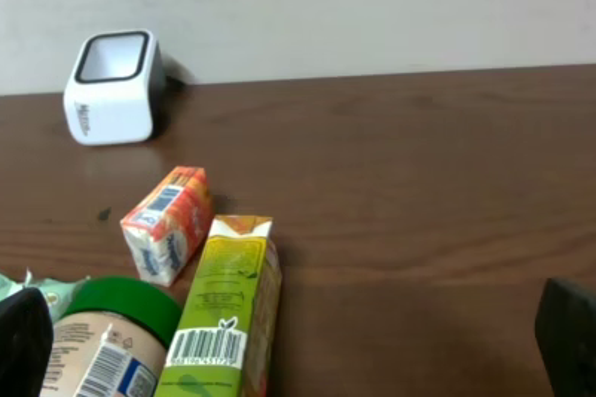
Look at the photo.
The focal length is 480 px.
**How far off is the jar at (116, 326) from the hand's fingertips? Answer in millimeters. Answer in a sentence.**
The gap from the gripper tips to the jar at (116, 326) is around 158 mm.

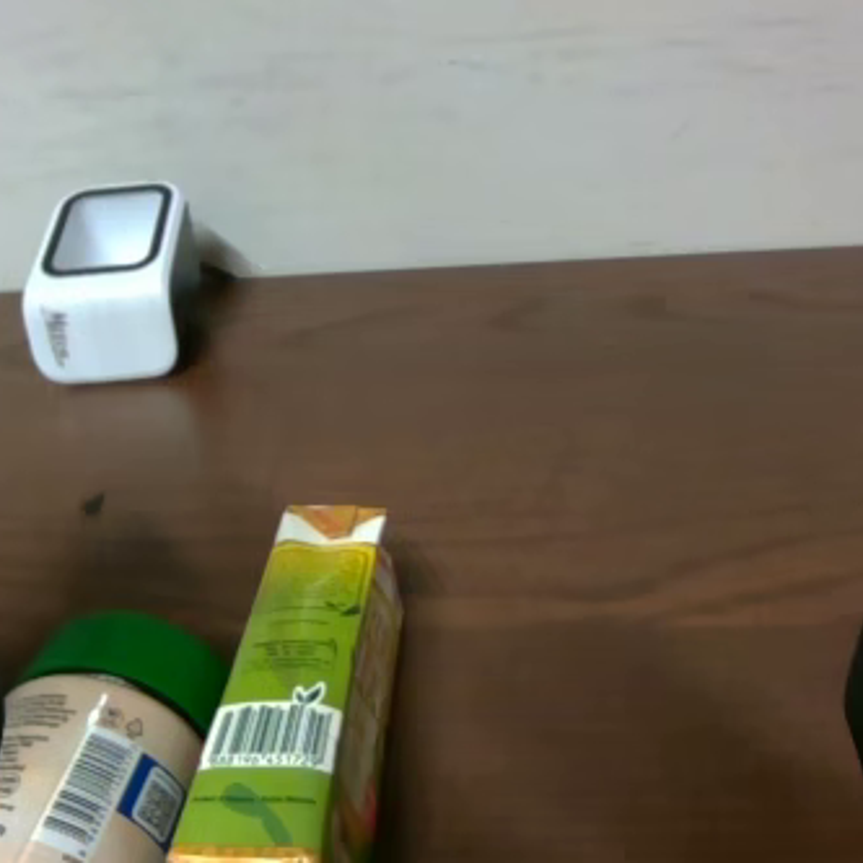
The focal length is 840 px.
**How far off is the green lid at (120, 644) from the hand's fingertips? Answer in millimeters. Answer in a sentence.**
The gap from the gripper tips to the green lid at (120, 644) is around 169 mm.

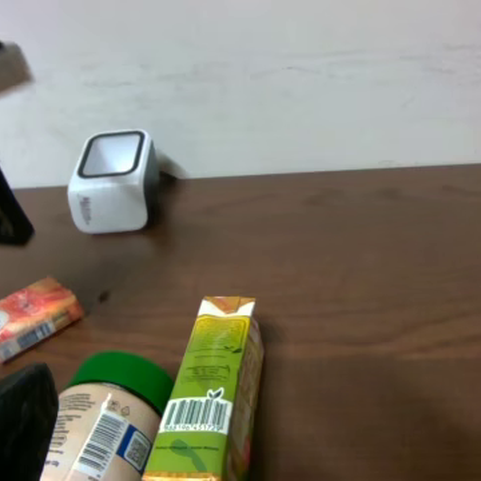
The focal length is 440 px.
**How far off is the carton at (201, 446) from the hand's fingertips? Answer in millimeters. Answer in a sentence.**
The gap from the gripper tips to the carton at (201, 446) is around 129 mm.

